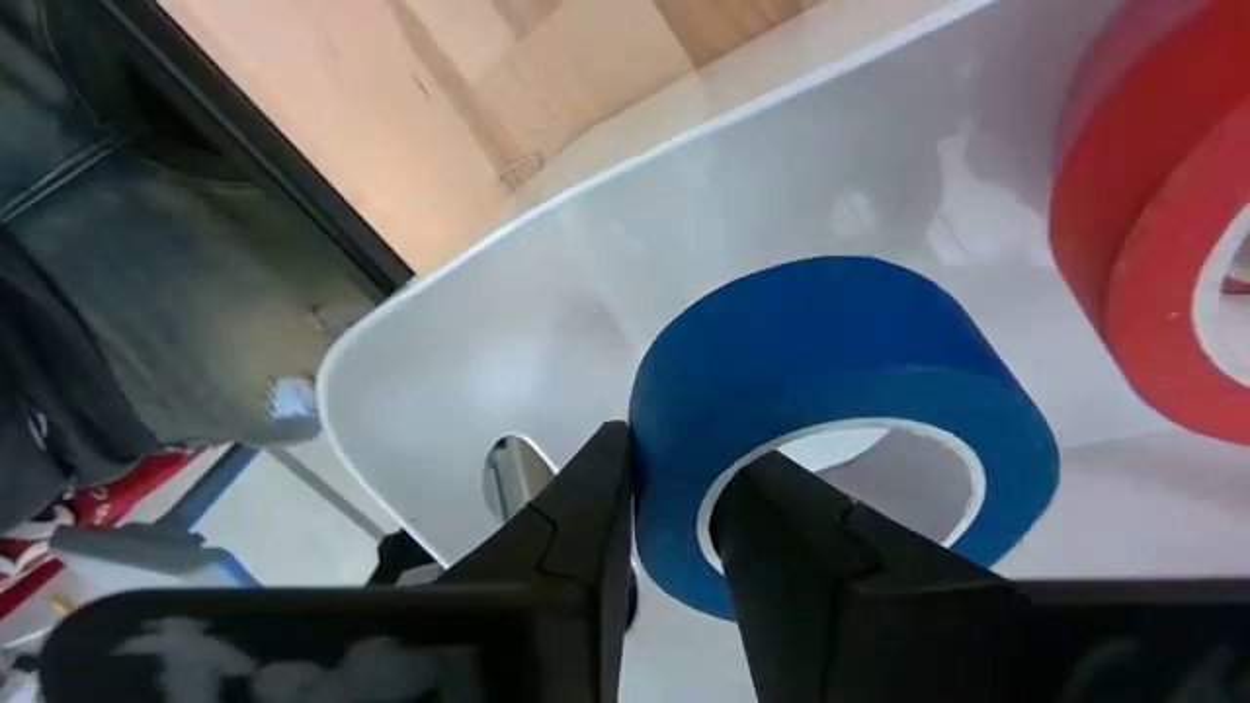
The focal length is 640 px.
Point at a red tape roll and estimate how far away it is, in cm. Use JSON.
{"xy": [1143, 166], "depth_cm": 7.8}
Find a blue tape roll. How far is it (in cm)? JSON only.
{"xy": [831, 340], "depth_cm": 8.6}
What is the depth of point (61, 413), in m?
0.501
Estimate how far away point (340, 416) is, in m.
0.097
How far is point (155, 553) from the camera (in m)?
0.513
